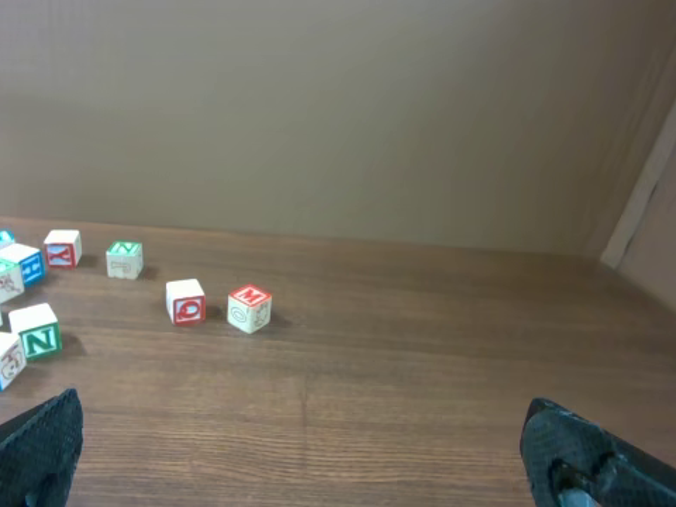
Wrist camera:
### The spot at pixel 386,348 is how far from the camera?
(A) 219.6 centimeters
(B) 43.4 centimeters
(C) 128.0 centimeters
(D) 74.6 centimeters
B

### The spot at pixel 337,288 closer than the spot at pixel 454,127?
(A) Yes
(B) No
A

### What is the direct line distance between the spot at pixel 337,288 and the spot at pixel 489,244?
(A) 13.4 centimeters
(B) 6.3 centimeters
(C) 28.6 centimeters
C

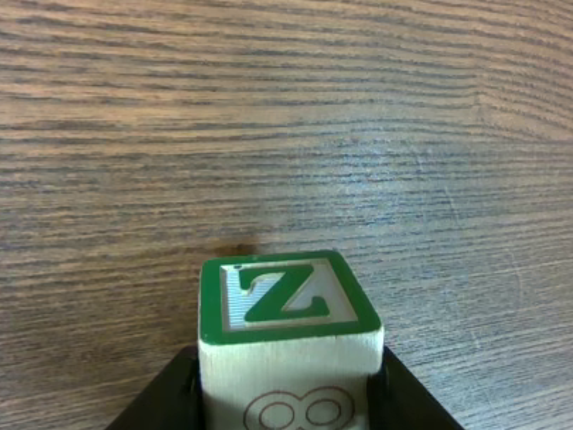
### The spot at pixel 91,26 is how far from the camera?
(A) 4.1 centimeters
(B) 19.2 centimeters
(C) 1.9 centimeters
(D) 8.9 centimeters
D

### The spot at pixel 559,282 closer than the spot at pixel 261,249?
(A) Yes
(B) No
B

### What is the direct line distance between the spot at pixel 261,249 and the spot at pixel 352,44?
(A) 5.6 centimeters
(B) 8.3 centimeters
A

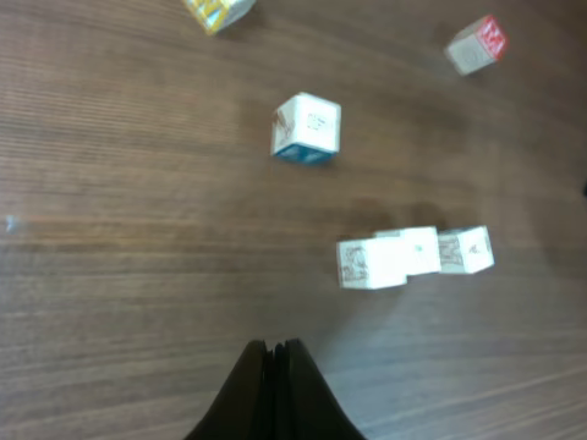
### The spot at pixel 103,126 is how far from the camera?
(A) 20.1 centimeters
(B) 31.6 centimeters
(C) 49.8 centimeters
A

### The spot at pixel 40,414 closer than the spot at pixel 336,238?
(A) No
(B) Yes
B

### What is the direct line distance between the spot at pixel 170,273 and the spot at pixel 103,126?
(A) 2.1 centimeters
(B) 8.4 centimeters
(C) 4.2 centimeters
B

